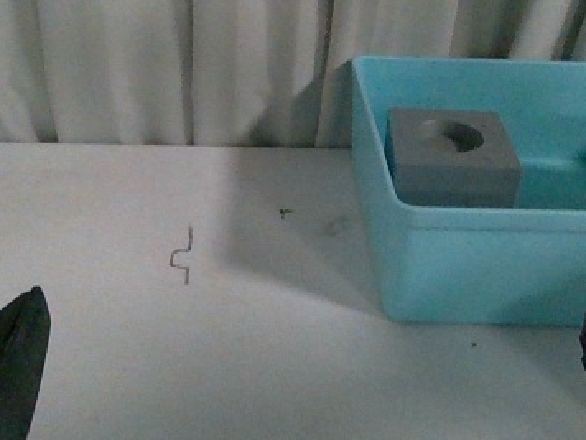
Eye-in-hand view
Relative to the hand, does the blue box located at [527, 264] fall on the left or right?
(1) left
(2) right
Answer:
2
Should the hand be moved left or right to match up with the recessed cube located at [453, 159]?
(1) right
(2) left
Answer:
1
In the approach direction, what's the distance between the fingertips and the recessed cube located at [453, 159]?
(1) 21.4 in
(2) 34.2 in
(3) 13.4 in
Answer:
3
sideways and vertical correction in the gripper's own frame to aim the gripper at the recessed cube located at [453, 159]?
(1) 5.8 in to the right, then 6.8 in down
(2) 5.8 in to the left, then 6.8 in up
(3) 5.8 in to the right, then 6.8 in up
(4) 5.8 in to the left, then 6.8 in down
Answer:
1
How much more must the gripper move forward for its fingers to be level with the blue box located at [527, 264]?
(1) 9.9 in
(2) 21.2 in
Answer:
1
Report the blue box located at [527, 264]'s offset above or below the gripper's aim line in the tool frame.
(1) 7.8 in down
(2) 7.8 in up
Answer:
1
